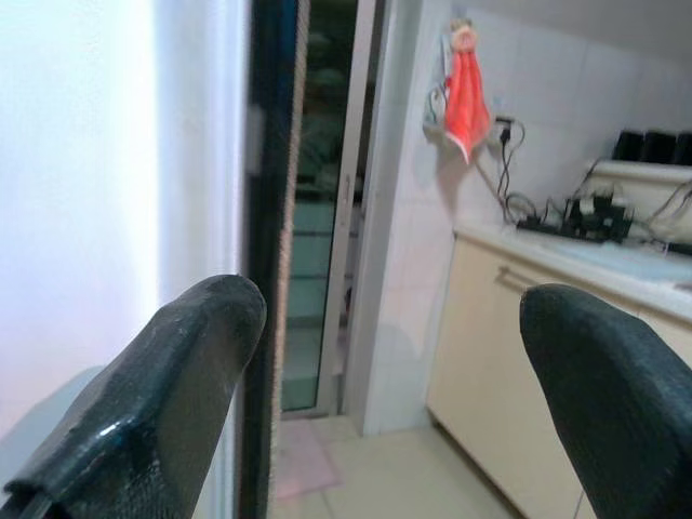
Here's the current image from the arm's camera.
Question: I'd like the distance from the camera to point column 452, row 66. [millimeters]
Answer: 979 mm

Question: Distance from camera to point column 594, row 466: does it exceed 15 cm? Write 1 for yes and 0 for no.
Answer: 0

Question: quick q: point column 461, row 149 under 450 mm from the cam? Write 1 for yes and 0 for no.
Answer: 0

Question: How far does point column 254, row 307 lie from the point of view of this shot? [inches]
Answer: 3.8 in

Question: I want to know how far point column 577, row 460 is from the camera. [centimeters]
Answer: 7.9 cm

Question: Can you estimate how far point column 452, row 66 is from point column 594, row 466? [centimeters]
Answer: 104.2 cm

